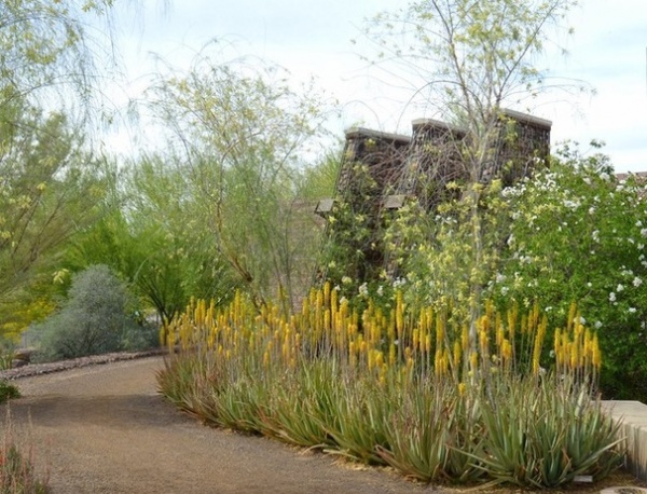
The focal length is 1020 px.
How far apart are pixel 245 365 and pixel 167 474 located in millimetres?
2688

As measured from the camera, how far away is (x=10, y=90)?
33.7 ft

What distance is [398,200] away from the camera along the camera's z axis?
13422 mm

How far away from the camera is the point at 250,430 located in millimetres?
10055

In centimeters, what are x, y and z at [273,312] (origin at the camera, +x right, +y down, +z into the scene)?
(-52, 68, 1059)

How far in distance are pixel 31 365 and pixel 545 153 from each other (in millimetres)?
8988

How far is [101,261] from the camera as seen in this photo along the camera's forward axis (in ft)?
69.4

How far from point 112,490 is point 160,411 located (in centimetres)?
396

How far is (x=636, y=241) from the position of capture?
1171cm

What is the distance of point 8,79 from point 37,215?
2765 mm

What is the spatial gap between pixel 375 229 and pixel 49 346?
6905mm

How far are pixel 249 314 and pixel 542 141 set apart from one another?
5485 millimetres

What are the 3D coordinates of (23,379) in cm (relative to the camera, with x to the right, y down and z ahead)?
(-441, 194, 1499)

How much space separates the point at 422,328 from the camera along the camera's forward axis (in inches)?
314

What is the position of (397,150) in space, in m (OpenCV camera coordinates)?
(1.00, -1.31, 13.81)

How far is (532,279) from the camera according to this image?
11.8m

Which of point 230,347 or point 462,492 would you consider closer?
point 462,492

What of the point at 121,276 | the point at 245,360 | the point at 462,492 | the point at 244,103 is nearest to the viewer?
the point at 462,492

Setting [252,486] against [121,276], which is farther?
[121,276]

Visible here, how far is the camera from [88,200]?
1293 centimetres

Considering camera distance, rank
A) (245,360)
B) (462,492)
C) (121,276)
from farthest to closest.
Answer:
(121,276)
(245,360)
(462,492)

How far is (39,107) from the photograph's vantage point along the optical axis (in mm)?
11445

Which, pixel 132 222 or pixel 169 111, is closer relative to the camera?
pixel 169 111
